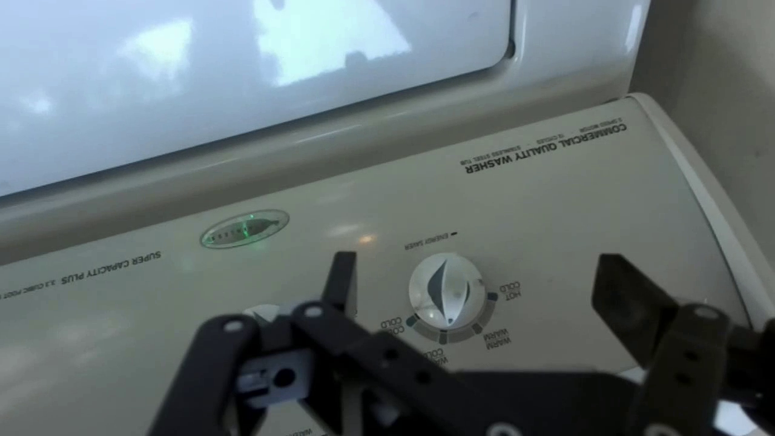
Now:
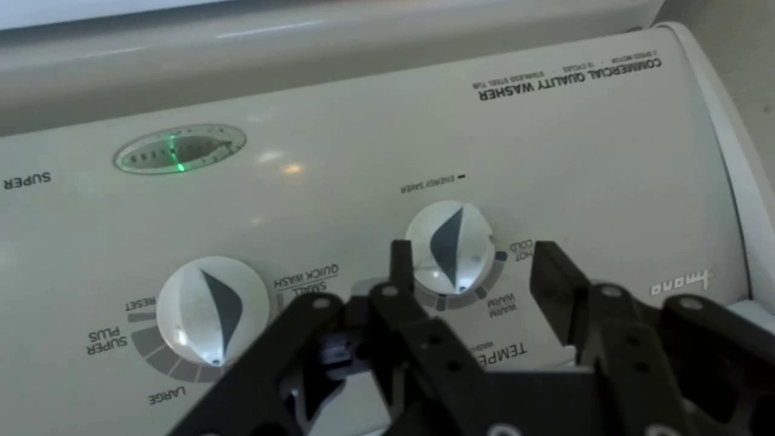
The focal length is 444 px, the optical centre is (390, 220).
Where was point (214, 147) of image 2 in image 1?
[266, 226]
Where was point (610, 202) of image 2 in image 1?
[590, 246]
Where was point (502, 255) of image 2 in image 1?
[494, 296]
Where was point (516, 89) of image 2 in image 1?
[496, 162]
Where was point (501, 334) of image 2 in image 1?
[498, 364]
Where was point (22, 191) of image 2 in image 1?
[141, 265]
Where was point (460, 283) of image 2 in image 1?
[447, 317]
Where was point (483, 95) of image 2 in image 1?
[469, 169]
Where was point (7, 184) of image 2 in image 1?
[134, 261]
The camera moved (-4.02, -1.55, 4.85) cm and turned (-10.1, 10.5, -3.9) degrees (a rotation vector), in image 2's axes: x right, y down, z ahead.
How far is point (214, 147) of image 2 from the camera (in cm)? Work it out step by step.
Same point in image 1: (266, 226)
Lens distortion: small
Corrected for the turn = (266, 226) rotated by (10.1, -10.5, 3.9) degrees = (172, 132)
Parallax in x = 172 - 214 = -42 px
Pixels from centre = 172 - 390 = -218 px
Depth = (focal length × move right - pixels from centre × move ahead) / parallax = (444 × (-4.02) - (-218) × 4.85) / (-42) = (-1784.88 - (-1057.3)) / (-42) = -727.58 / (-42) = 17.3 cm
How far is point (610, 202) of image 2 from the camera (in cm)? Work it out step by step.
Same point in image 1: (590, 246)
Lens distortion: small
Corrected for the turn = (590, 246) rotated by (10.1, -10.5, 3.9) degrees = (499, 178)
Parallax in x = 499 - 610 = -111 px
Pixels from centre = 499 - 390 = 109 px
Depth = (focal length × move right - pixels from centre × move ahead) / parallax = (444 × (-4.02) - 109 × 4.85) / (-111) = (-1784.88 - 528.65) / (-111) = -2313.53 / (-111) = 20.8 cm
